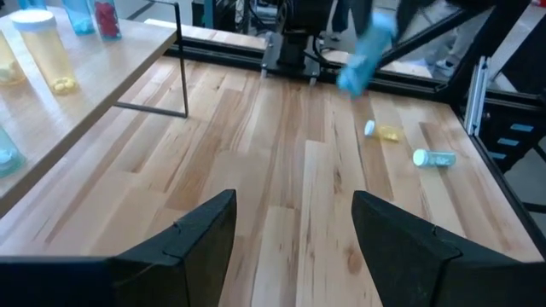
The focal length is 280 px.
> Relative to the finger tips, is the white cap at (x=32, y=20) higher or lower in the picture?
higher
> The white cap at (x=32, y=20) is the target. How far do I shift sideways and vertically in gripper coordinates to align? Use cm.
18.9 cm to the left and 8.0 cm up
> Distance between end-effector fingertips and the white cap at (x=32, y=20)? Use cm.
about 24.0 cm
